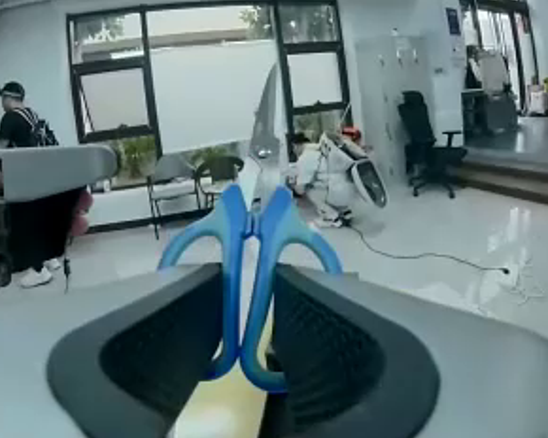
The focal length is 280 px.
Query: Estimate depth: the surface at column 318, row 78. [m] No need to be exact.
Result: Approximately 3.32 m.
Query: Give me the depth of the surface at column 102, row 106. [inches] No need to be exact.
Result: Approximately 107 in.
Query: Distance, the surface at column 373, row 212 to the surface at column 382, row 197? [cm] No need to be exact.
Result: Approximately 45 cm.
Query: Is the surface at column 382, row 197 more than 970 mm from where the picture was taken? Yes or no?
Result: Yes.
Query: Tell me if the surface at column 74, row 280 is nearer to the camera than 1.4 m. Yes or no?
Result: No.
